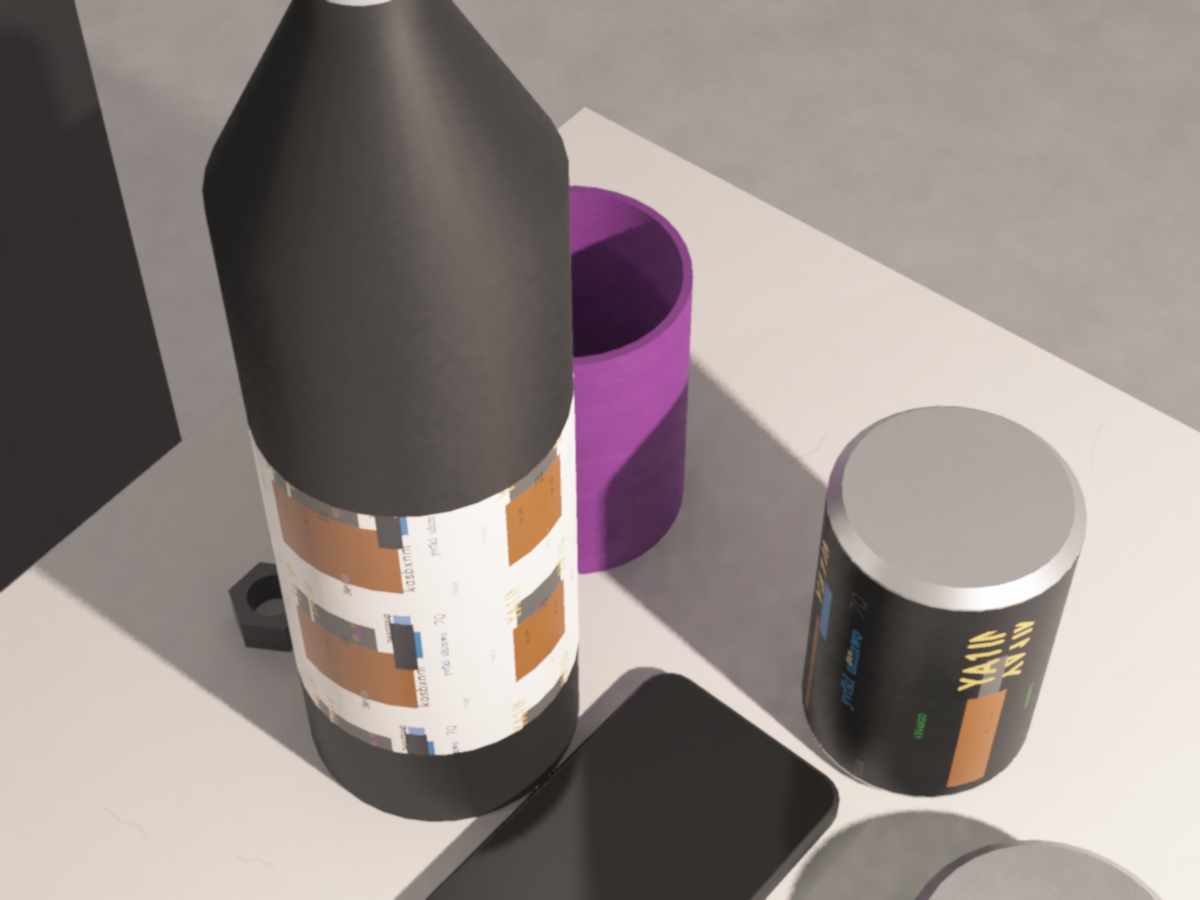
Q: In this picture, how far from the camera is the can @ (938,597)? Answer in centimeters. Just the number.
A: 57.6
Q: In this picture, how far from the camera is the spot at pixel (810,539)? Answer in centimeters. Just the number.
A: 72.4
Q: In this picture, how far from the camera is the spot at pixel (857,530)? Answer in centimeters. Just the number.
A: 58.8
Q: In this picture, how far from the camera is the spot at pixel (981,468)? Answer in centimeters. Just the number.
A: 60.2
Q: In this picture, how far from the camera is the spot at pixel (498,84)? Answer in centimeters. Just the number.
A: 47.9
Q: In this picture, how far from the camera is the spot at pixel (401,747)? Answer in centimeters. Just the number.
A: 62.1
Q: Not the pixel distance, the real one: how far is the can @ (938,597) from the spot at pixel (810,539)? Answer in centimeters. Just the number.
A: 15.0
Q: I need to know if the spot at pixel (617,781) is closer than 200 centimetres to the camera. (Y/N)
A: Y
